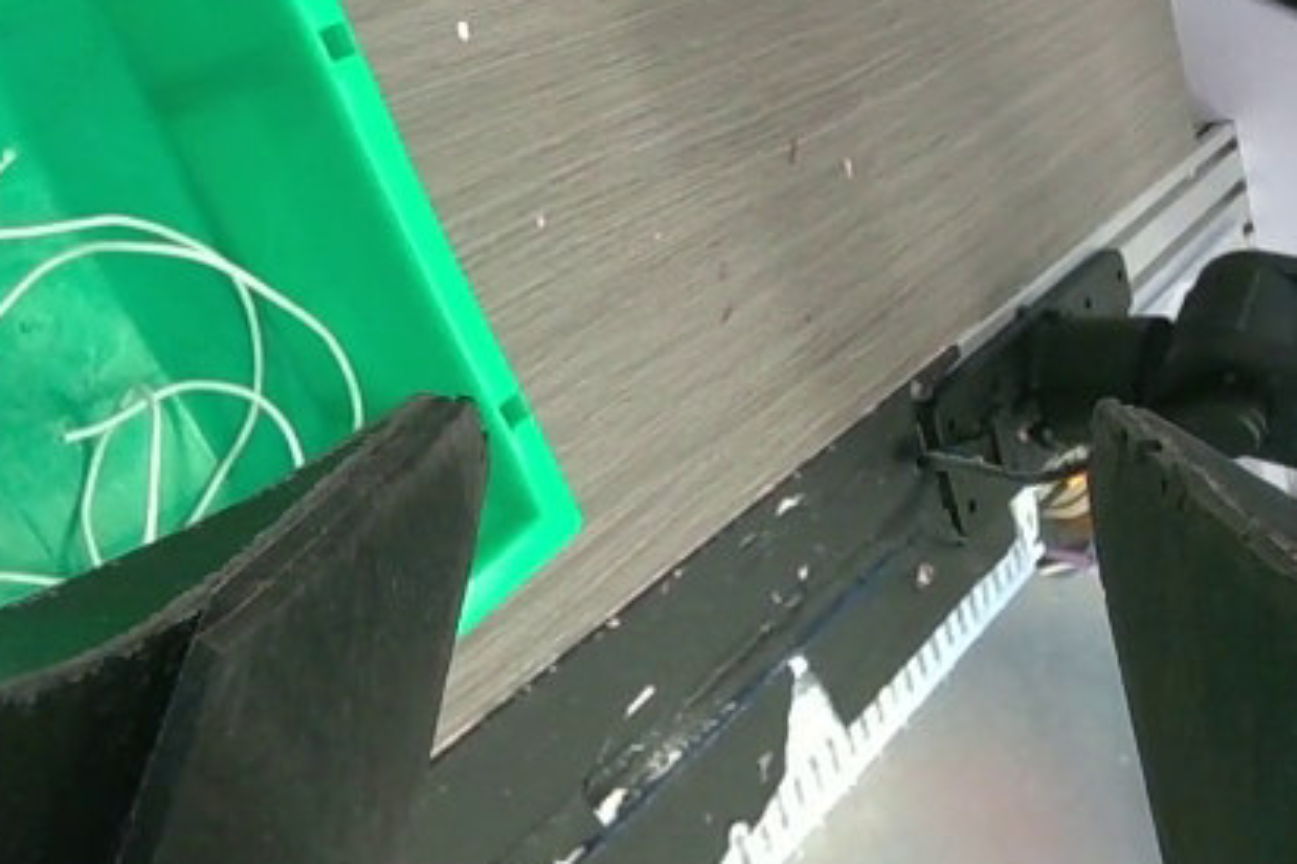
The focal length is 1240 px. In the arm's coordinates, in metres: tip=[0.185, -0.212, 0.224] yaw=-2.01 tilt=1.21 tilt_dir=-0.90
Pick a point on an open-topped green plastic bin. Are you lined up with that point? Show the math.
Open-topped green plastic bin: at (76, 20)
Where the gripper would land if lowered vertically: (108, 410)
Offset right in the image ≈ -0.013 m
Offset up in the image ≈ 0.088 m
Image right, in the arm's axes = (cos(yaw), sin(yaw)) = (cos(-2.01), sin(-2.01)) = (-0.425, -0.905)
Image up, in the arm's axes = (-sin(yaw), cos(yaw)) = (0.905, -0.425)
Move = offset right · image right + offset up · image up = -0.013 · (-0.425, -0.905) + 0.088 · (0.905, -0.425) = (0.085, -0.026) m
Goal = tip + move = (0.185, -0.212) + (0.085, -0.026) = (0.270, -0.238) m
Length of the move = √(0.085² + (-0.026)²) = 0.089 m
Lined up (within 0.02 m)? 0.089 ≥ 0.02, so no
